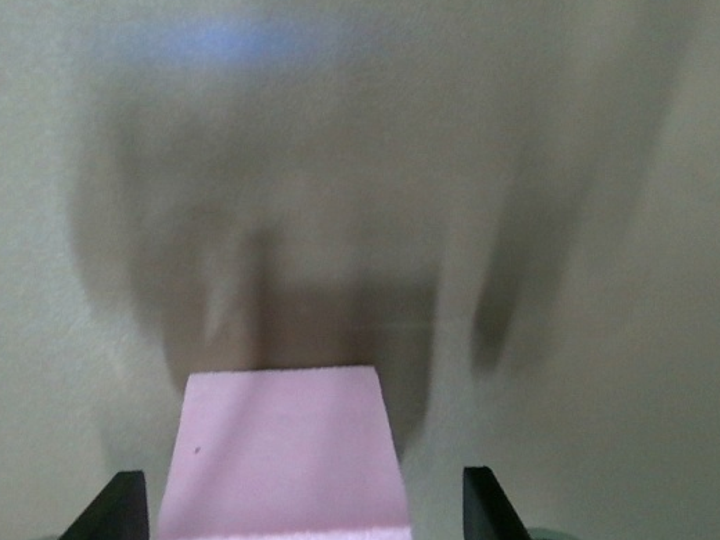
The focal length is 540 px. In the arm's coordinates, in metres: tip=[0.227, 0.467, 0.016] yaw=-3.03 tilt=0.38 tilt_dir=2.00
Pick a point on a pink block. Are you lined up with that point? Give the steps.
Pink block: at (284, 479)
Where the gripper would land: (303, 433)
Offset right in the picture ≈ -0.006 m
Offset up in the picture ≈ 0.027 m (measured in the arm's xy plane; from this camera angle, the point appears below the landing spot)
Picture right, in the arm's axes = (cos(yaw), sin(yaw)) = (cos(-3.03), sin(-3.03)) = (-0.994, -0.111)
Picture up, in the arm's axes = (-sin(yaw), cos(yaw)) = (0.111, -0.994)
Move = offset right * picture right + offset up * picture up = -0.006 * (-0.994, -0.111) + 0.027 * (0.111, -0.994) = (0.009, -0.026) m
Goal = tip + move = (0.227, 0.467) + (0.009, -0.026) = (0.236, 0.441) m
Distance to move = sqrt(0.009^2 + (-0.026)^2) = 0.028 m
Lined up (within 0.02 m)? 0.028 >= 0.02, so no
